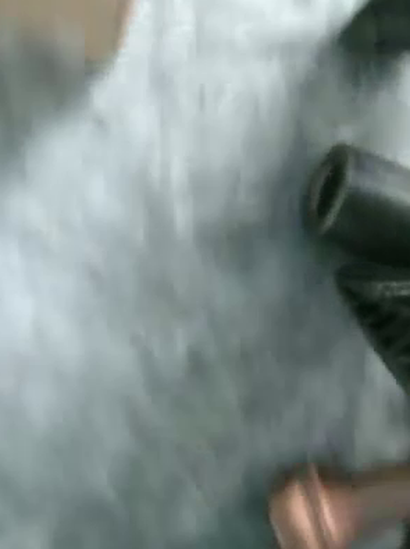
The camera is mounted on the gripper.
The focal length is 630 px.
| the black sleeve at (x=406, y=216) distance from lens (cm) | 10.8 |
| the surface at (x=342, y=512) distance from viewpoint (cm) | 11.3 |
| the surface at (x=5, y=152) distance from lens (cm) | 10.2 |
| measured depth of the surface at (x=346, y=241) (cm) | 11.3 |
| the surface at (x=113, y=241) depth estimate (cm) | 10.7 |
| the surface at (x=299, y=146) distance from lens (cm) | 11.5 |
